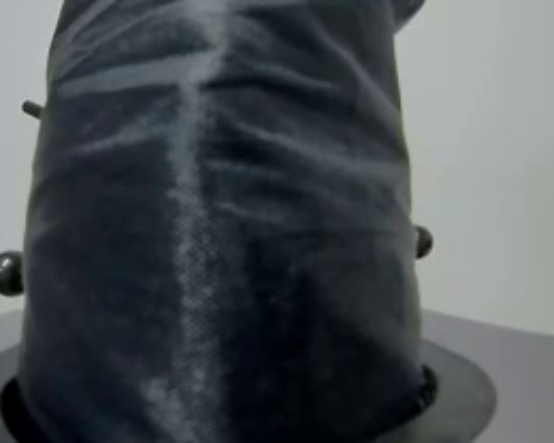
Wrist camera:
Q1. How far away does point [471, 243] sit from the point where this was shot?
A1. around 0.518 m

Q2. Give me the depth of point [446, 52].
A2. around 0.502 m

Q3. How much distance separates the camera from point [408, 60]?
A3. around 0.512 m

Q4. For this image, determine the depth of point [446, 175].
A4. around 0.517 m

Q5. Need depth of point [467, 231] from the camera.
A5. around 0.518 m

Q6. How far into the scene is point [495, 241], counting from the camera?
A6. around 0.513 m

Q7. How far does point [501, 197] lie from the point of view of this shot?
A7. around 0.509 m

